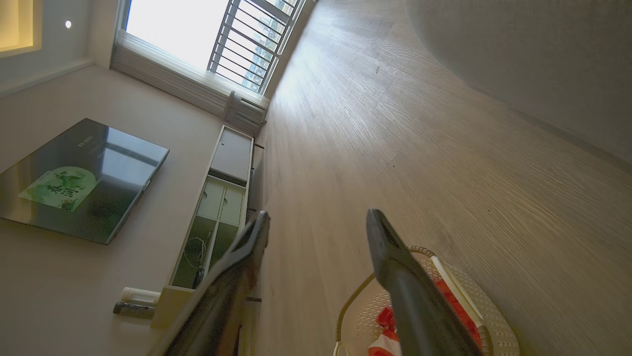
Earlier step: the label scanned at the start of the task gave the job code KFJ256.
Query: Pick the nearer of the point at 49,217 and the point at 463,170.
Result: point at 463,170
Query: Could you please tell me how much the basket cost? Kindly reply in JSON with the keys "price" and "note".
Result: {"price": null, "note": "I can't tell the basket's price from the photo."}
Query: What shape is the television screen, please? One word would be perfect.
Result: Rectangular
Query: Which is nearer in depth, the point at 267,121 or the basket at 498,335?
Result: basket at 498,335
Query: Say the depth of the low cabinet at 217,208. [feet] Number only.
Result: 5.5
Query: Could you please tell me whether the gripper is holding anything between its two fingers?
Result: No, there is nothing held between the gripper's fingers.
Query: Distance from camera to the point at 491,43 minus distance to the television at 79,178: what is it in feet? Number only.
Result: -4.7
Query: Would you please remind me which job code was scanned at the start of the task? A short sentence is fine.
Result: The job code scanned at the start was KFJ256.
